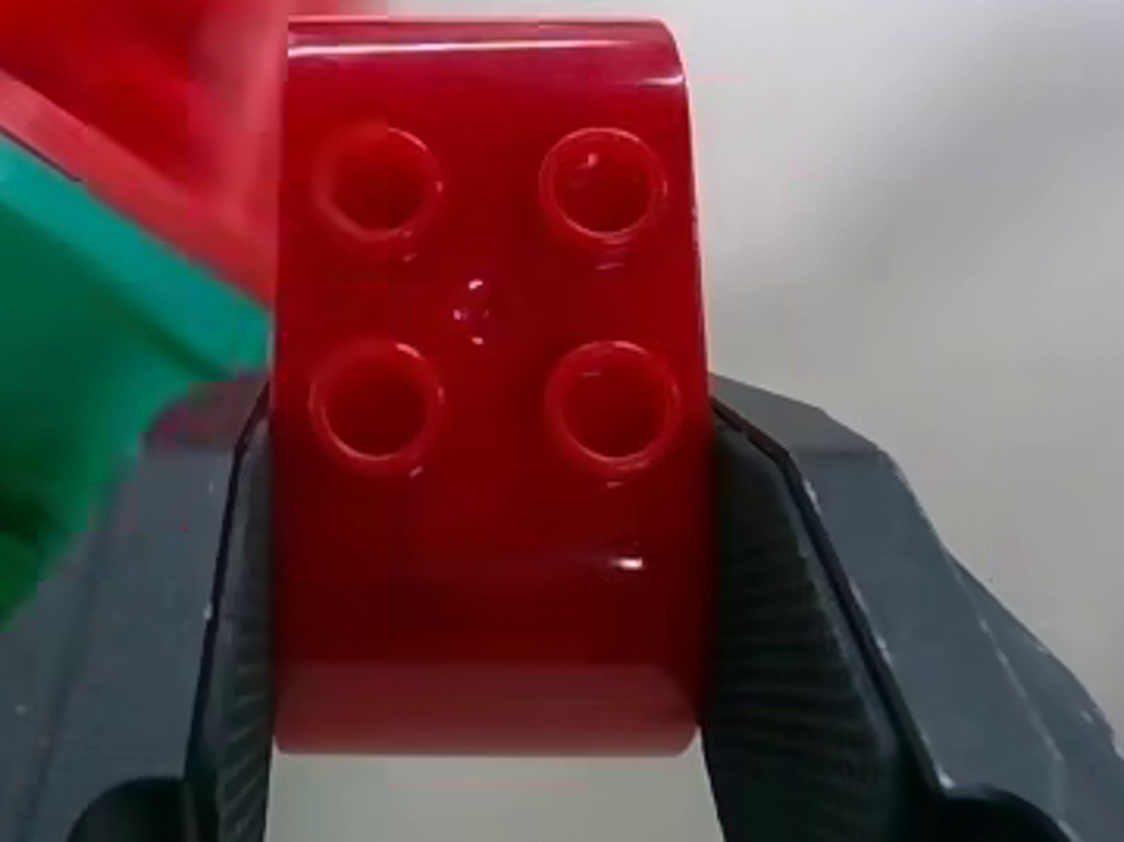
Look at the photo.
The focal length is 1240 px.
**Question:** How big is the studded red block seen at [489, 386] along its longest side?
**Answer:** roughly 5.2 cm

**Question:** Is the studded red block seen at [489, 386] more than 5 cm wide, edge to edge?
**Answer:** no

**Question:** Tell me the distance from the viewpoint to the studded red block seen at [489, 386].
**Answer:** roughly 8.4 cm

